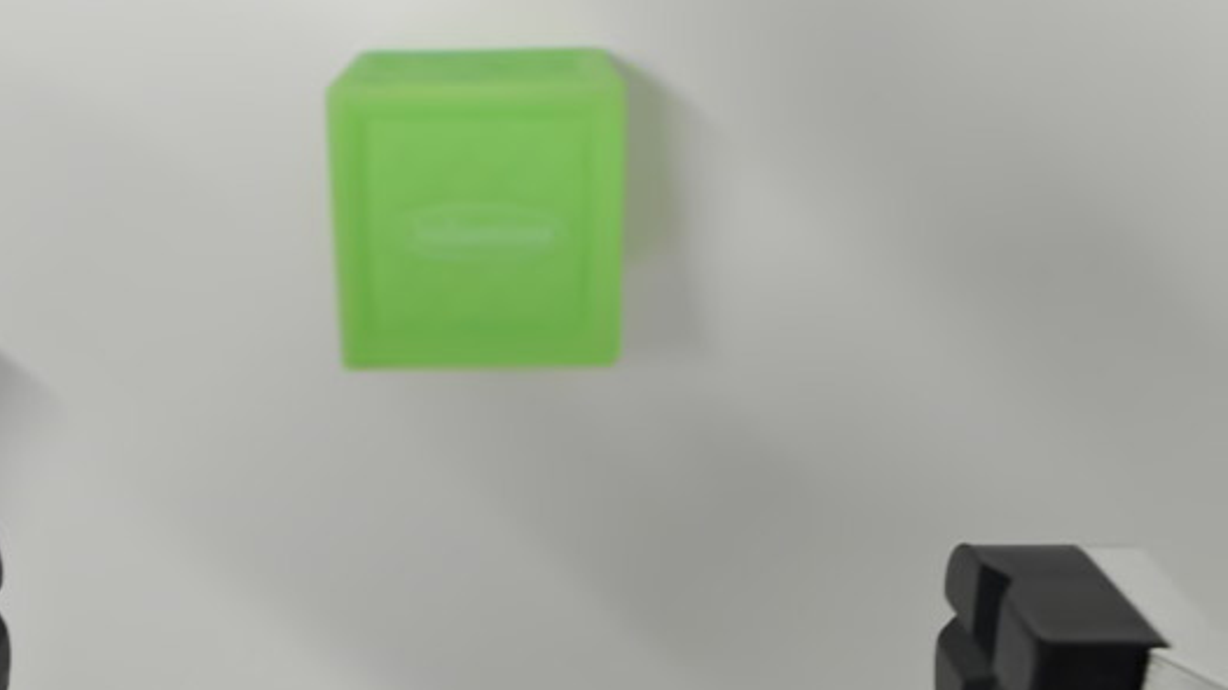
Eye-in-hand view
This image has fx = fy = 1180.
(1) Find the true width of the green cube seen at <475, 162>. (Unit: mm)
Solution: around 53 mm
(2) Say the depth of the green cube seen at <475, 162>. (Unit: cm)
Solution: around 21.7 cm
